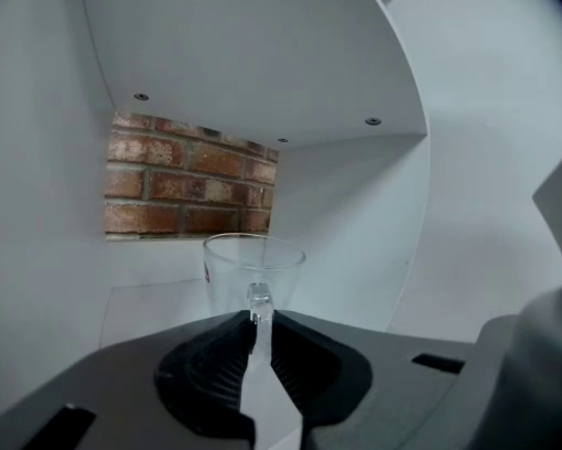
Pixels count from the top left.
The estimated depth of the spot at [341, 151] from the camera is 20 cm.
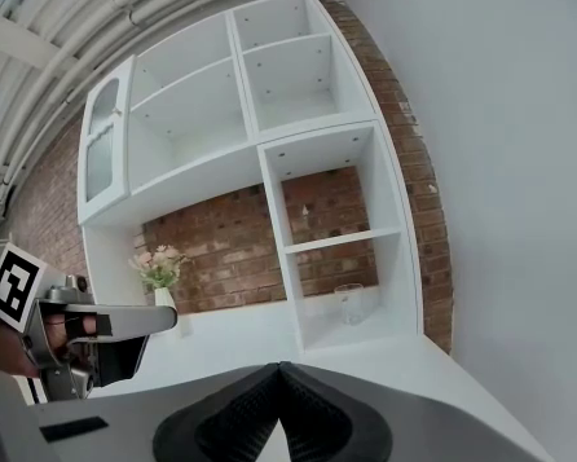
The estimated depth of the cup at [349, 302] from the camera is 58 cm.
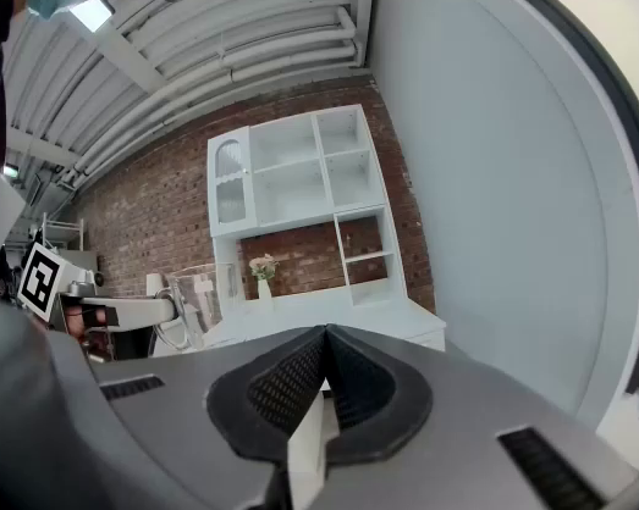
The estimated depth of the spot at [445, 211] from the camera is 88 cm.
